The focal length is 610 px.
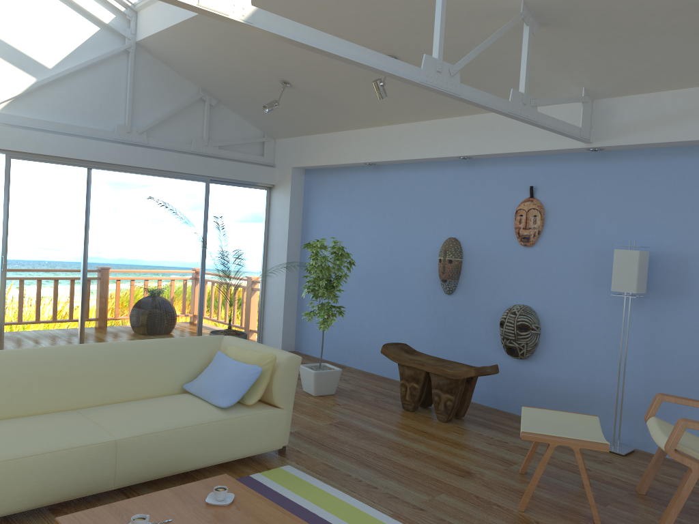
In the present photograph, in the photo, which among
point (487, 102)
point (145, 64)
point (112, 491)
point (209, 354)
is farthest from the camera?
point (145, 64)

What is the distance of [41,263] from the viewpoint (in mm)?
5669

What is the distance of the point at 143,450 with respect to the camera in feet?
10.3

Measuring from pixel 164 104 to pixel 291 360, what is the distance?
380cm

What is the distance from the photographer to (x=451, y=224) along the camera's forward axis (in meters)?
5.68

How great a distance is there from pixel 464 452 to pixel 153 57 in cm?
494

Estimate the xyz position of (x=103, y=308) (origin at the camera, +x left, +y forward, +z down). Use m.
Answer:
(2.48, 6.09, 0.46)

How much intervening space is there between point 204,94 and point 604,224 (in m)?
4.37

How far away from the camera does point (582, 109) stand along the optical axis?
4.40m

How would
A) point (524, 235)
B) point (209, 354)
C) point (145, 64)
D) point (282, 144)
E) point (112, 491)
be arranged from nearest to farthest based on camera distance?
point (112, 491) < point (209, 354) < point (524, 235) < point (145, 64) < point (282, 144)

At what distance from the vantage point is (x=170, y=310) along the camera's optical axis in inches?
260

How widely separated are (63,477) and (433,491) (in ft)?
6.37

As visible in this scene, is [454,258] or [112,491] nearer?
[112,491]

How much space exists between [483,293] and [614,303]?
45.7 inches

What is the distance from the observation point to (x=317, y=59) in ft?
17.2

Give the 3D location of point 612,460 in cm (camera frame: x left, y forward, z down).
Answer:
(-180, 415, 136)

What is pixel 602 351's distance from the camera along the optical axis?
15.2ft

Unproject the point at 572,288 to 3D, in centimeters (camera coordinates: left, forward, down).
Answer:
(-177, 481, 21)

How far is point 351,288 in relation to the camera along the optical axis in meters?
6.65

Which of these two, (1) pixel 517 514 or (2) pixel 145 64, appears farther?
(2) pixel 145 64

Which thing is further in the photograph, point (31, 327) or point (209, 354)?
point (31, 327)

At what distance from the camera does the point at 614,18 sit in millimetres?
3672

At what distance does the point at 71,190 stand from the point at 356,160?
2.82 metres
